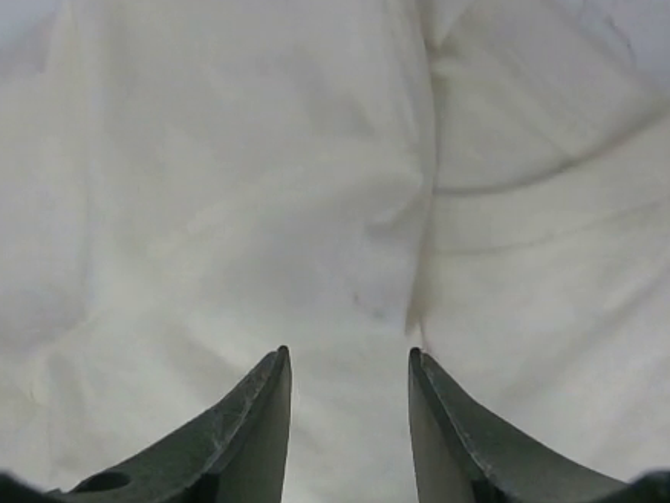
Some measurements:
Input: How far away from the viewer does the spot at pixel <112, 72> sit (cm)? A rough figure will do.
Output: 25 cm
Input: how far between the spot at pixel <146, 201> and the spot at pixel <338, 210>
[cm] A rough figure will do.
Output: 8 cm
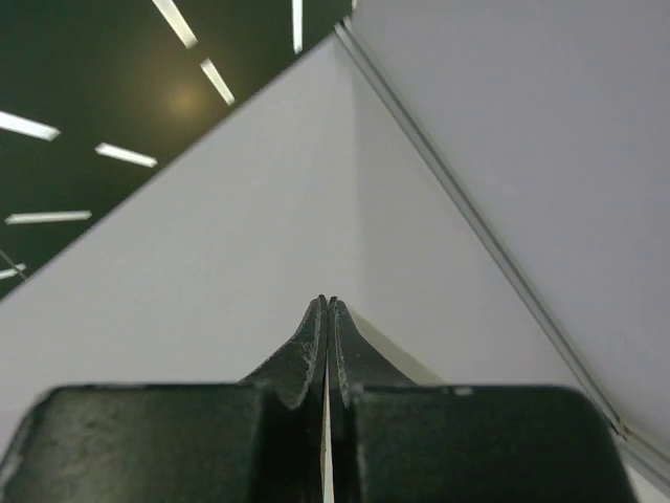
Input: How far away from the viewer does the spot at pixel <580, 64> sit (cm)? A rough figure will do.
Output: 36 cm
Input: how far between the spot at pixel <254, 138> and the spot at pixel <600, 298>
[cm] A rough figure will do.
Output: 61 cm
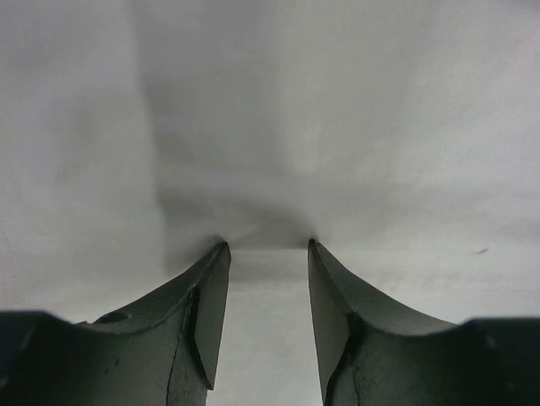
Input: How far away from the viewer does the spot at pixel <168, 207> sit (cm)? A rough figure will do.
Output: 14 cm
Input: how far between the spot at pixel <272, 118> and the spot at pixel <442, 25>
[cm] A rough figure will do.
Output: 7 cm
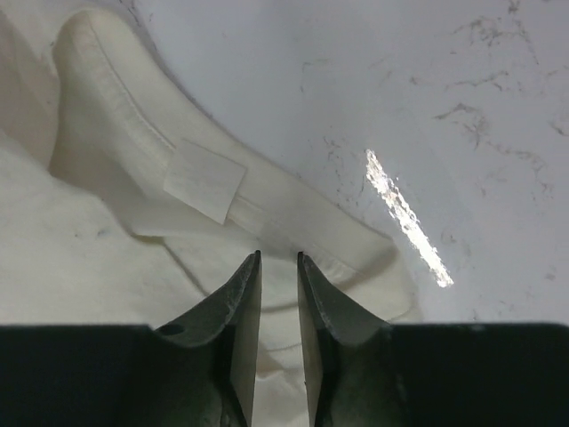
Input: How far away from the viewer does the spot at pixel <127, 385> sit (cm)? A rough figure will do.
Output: 4 cm
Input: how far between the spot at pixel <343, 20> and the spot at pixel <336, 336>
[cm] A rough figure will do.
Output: 11 cm
